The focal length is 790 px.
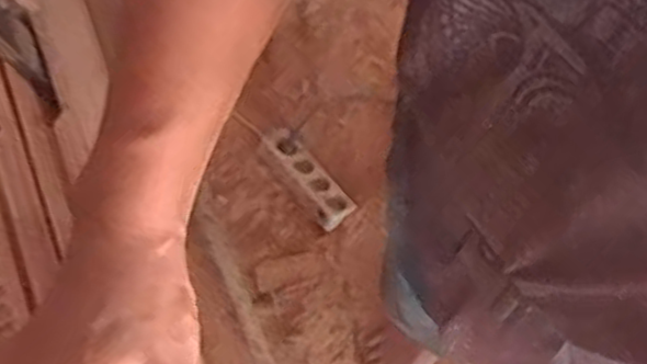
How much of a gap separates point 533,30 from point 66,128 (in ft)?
1.218

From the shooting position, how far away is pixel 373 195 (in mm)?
1373

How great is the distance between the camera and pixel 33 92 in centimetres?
56.4

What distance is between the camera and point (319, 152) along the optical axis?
1411 millimetres

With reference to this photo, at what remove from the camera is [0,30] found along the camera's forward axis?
554 millimetres

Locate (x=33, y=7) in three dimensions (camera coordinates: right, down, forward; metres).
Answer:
(-0.190, -0.117, 0.600)

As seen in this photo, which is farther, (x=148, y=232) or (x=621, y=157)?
(x=148, y=232)

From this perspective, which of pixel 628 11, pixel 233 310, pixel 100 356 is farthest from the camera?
pixel 233 310

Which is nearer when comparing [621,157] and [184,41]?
[621,157]

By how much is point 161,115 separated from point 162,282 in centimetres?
7.6

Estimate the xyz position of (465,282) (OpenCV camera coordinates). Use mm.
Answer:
(74, 52, 407)

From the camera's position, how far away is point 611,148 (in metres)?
0.243

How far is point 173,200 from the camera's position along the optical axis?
1.274 ft

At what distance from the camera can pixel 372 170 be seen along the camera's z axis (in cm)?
140.4

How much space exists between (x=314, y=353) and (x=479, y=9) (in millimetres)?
1048

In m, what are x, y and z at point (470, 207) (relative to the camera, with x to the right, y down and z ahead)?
(0.068, 0.012, 0.362)

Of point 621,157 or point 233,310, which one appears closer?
point 621,157

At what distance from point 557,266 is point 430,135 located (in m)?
0.108

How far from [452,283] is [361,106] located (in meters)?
1.038

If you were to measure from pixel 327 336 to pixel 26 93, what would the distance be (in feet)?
2.654

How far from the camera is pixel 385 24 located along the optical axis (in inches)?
58.21

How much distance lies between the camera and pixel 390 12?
1491 mm

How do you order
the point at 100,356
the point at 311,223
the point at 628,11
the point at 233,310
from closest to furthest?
the point at 628,11
the point at 100,356
the point at 233,310
the point at 311,223
